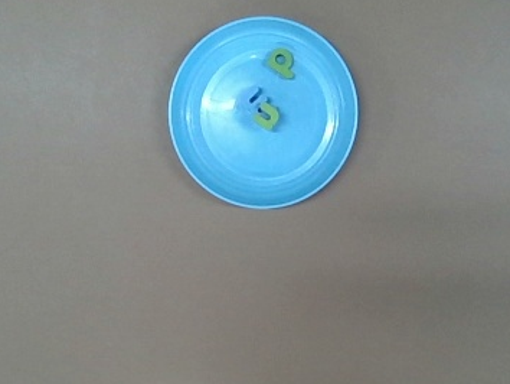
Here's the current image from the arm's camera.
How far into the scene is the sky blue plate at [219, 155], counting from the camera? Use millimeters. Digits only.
616
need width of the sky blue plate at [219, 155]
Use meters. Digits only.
0.200
